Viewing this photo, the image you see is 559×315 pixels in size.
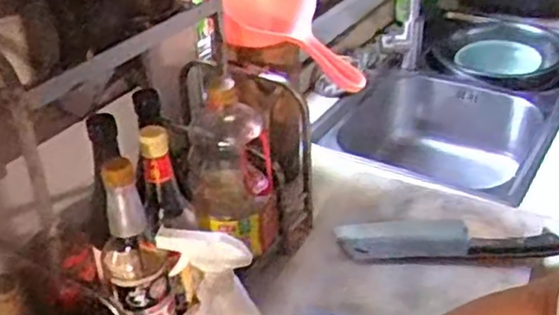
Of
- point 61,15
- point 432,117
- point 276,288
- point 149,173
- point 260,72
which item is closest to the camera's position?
point 61,15

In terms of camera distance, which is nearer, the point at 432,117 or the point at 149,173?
the point at 149,173

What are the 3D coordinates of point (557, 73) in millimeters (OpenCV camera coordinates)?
(582, -176, 1397)

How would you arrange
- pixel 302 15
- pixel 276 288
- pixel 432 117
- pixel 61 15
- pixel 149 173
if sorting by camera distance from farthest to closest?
pixel 432 117, pixel 302 15, pixel 276 288, pixel 149 173, pixel 61 15

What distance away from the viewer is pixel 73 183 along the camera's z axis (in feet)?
2.862

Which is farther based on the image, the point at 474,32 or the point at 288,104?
the point at 474,32

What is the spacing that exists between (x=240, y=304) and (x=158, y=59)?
1.273 feet

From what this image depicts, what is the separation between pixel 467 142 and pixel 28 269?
964mm

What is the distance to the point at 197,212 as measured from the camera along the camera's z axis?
823 millimetres

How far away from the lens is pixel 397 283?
33.70 inches

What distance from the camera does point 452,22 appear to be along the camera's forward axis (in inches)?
61.58

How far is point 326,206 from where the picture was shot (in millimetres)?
990

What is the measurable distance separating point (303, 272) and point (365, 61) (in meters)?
0.644

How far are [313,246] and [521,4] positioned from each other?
1.511 meters

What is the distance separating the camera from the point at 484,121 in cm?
138.4

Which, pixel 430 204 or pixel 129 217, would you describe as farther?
pixel 430 204

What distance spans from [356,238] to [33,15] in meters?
0.507

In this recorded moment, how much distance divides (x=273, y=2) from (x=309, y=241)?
35.9 cm

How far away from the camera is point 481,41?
1541mm

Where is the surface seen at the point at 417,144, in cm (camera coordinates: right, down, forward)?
(29.7, -2.9, 145.4)

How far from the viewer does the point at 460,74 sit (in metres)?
1.424

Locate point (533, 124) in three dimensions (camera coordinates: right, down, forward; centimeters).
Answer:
(50.9, -6.7, 134.1)

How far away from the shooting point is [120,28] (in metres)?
0.696
